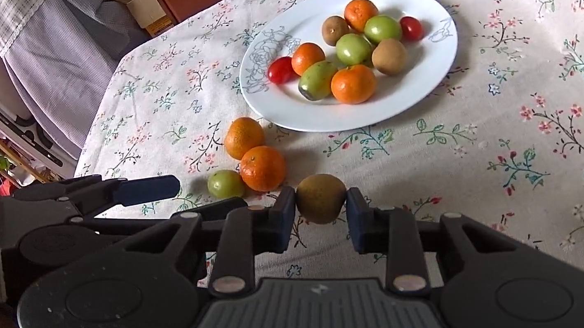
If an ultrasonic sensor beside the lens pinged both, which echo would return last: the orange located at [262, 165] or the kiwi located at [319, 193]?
the orange
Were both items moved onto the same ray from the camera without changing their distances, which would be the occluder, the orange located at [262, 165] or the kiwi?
the kiwi
